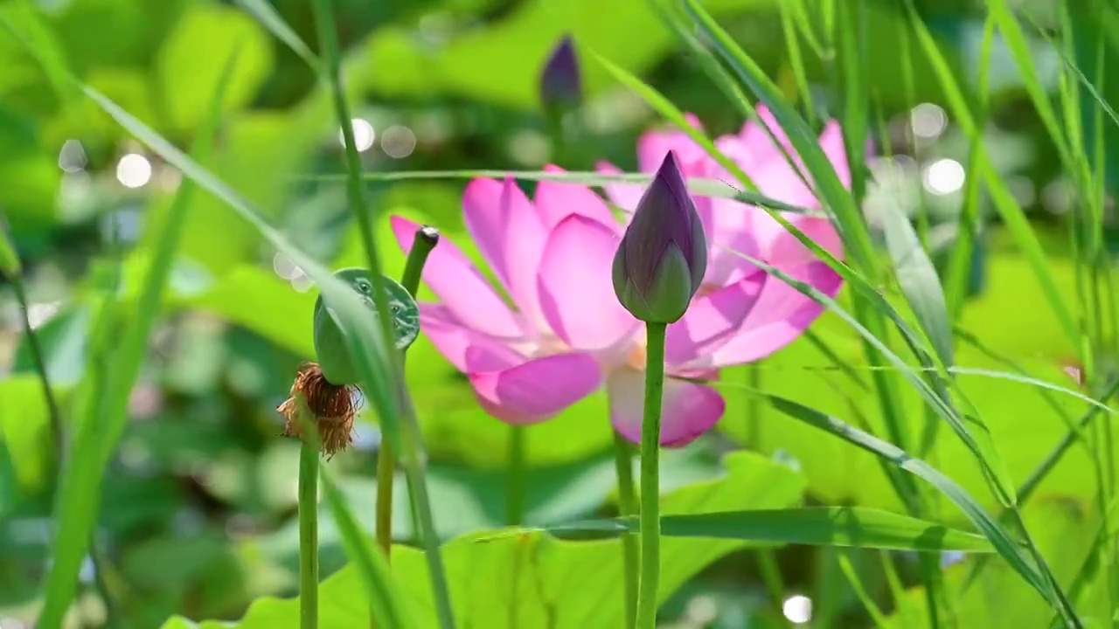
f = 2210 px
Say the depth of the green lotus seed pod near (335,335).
It's about 106.5 cm away.

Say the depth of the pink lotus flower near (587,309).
It's about 128.9 cm away.

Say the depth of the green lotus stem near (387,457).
It's about 119.3 cm away.

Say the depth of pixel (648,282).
It's about 108.3 cm away.

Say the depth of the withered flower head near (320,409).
It's about 112.4 cm away.

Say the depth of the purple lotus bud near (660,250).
It's about 108.2 cm away.

